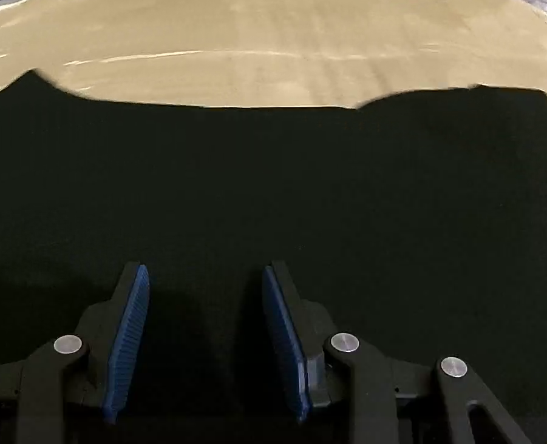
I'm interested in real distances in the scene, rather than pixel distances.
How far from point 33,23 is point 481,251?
0.41 m

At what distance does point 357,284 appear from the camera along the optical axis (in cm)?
12.9

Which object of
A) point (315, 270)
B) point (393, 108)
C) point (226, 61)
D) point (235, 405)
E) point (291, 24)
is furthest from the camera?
point (291, 24)

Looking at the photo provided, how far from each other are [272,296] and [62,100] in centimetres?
16.6

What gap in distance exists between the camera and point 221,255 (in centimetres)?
13.4

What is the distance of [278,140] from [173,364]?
0.348 ft

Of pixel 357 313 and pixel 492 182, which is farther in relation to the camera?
pixel 492 182

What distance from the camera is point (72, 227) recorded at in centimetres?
13.5

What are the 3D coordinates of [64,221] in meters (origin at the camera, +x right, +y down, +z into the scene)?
(-0.085, 0.001, 0.136)

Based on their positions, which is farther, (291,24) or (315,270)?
(291,24)

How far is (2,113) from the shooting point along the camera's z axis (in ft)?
0.56

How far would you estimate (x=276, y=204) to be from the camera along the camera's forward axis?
148 mm

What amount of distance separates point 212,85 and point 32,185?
124 mm

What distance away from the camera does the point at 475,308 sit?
0.12m

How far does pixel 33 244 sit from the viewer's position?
12.8 centimetres

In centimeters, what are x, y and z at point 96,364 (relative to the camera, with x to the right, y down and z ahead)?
(-3.6, 3.2, 6.9)

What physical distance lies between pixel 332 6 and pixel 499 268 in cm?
27.2

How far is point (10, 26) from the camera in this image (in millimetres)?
274

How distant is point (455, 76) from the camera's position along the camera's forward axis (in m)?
0.24

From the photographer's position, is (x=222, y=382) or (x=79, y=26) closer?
(x=222, y=382)

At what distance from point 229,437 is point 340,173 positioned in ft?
0.36

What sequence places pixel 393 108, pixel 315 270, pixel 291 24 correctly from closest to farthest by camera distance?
pixel 315 270
pixel 393 108
pixel 291 24

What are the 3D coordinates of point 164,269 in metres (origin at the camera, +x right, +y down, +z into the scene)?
(-0.038, 0.018, 0.129)
